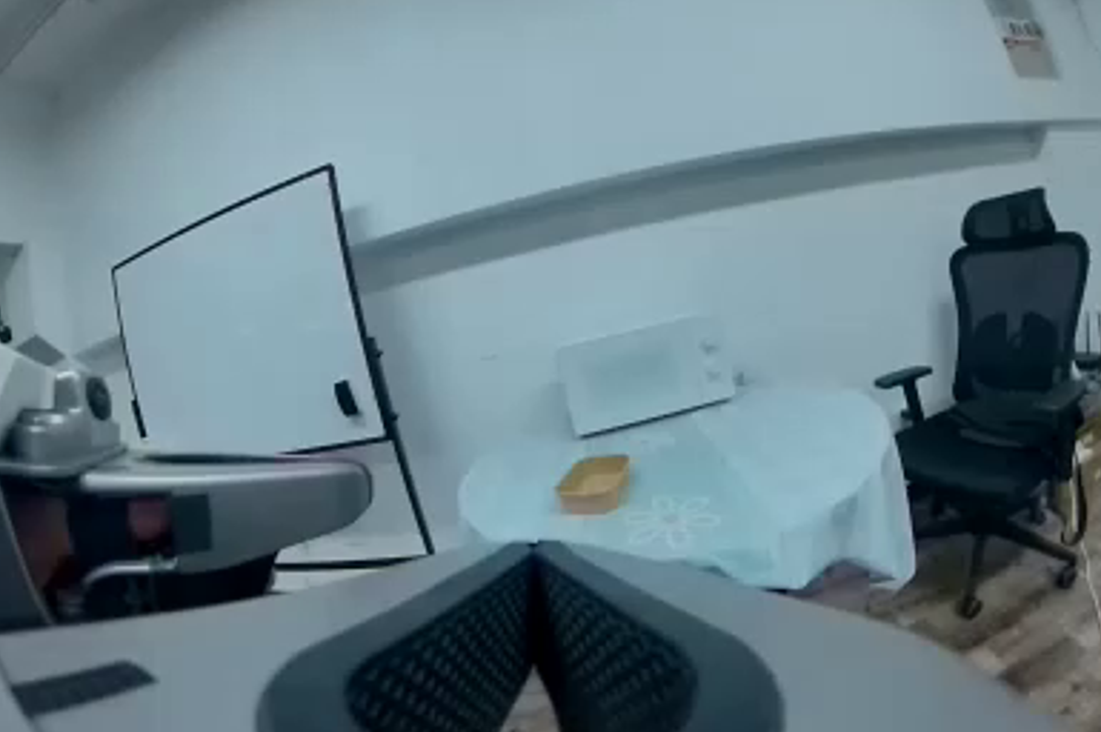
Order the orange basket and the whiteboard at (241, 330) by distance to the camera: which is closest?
the orange basket
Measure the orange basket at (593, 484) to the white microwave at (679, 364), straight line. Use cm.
approximately 43.7 cm
